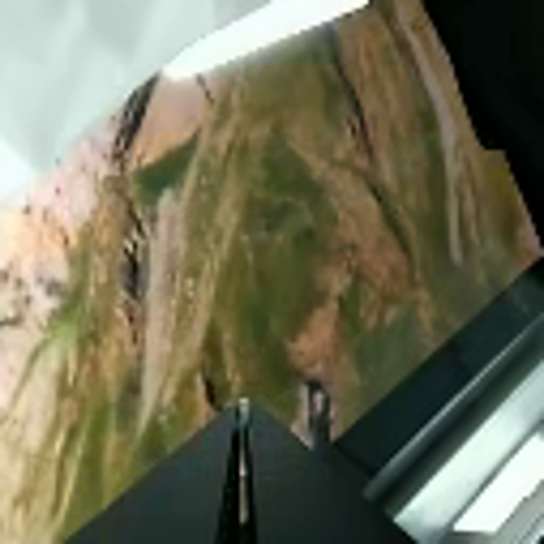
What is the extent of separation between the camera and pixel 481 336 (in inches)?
33.97

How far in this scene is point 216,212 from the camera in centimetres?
67.6

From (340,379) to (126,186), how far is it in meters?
0.21

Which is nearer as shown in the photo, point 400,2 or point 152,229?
point 152,229

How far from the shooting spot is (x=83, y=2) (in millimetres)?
629

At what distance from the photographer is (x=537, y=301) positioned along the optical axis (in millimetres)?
931

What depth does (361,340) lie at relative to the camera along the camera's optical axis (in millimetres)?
755

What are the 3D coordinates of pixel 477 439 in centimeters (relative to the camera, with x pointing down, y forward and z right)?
(13.4, 82.7, 16.4)

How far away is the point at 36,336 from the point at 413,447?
1.089ft

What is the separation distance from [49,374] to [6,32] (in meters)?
0.20

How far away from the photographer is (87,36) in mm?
624

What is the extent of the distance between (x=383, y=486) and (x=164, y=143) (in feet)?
0.96

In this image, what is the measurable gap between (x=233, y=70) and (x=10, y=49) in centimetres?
17.8

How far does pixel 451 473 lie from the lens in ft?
2.61

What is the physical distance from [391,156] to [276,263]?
17.1 cm

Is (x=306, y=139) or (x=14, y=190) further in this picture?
(x=306, y=139)

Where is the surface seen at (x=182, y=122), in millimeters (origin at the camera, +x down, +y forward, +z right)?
(-98, 669, -59)

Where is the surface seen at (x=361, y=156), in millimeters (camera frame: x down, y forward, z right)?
(-89, 796, 69)

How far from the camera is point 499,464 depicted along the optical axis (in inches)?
33.06

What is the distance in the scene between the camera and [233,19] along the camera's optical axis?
28.44 inches
